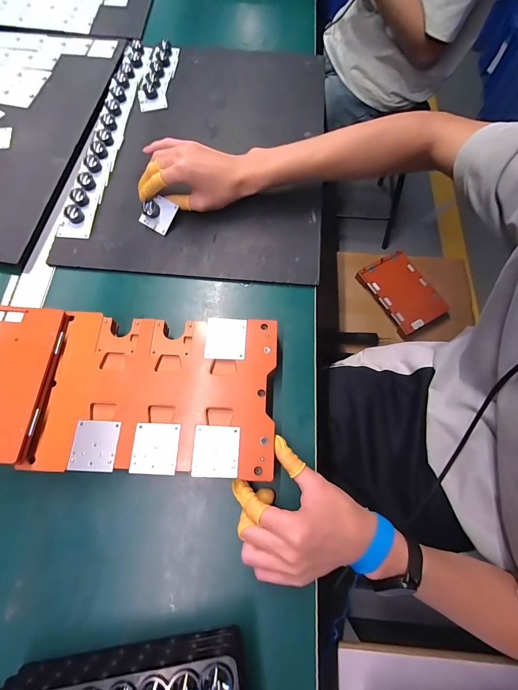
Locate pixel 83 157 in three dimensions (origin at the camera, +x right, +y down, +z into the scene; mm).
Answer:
(-259, -277, 467)

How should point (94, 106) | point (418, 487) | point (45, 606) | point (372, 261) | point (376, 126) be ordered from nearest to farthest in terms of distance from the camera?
point (45, 606)
point (376, 126)
point (418, 487)
point (94, 106)
point (372, 261)

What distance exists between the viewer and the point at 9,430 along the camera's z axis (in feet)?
0.968

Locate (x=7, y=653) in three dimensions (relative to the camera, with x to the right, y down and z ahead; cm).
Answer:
(-22.5, 27.7, 28.3)

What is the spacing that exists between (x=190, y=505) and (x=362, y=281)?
83.8cm

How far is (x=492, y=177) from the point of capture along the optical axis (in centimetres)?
31.3

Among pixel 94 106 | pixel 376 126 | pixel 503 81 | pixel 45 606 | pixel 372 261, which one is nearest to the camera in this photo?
pixel 45 606

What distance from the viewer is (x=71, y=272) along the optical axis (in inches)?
16.54

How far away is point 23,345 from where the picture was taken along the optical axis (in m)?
0.332

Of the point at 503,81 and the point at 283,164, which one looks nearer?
the point at 283,164

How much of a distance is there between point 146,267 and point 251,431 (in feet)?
0.848

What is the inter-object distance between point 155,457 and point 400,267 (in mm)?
907

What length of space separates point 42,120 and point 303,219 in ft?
1.440

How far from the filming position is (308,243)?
1.420 feet

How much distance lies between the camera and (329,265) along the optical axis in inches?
39.82

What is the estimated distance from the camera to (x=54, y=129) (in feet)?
1.599

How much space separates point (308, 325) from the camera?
401mm

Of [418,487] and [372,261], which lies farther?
[372,261]

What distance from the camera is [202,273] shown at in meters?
0.418

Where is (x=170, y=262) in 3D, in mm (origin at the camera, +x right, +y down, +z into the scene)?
(-118, -111, 423)

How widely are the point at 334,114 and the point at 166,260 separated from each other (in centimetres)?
70.9

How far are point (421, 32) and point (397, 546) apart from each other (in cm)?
91.0

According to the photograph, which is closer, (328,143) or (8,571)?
(8,571)
